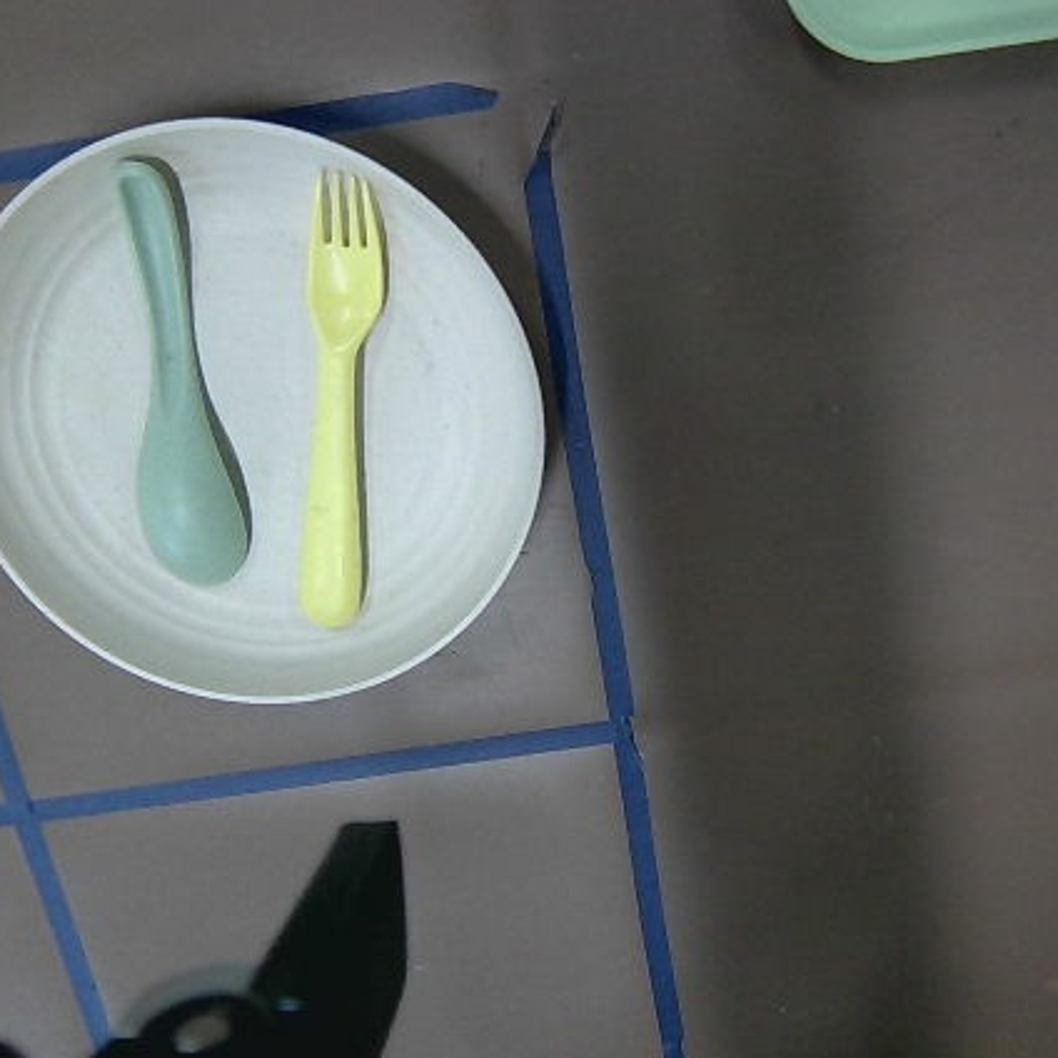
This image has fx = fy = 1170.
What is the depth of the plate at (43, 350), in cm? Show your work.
Actual span: about 21.0 cm
Edges: (242, 121), (242, 699)
Span in pixels = 699 - 121 = 578 px
Distance from the camera = focal length * actual span / span in pixels = 1170 * 21.0 / 578 = 42.5 cm
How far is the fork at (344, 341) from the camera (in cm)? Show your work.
Actual span: about 16.3 cm
Edges: (338, 627), (349, 176)
Span in pixels = sqrt((349 - 338)^2 + (627 - 176)^2) = 451 px
Distance from the camera = focal length * actual span / span in pixels = 1170 * 16.3 / 451 = 42.3 cm
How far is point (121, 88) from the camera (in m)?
0.385
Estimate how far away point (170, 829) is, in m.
0.473
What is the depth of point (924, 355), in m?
0.418
